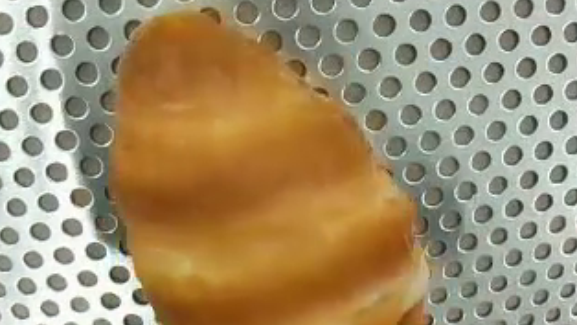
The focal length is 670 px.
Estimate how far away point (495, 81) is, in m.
0.145
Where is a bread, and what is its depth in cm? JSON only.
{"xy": [278, 263], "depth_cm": 11.2}
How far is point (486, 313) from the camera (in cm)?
16.6
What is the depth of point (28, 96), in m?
0.138
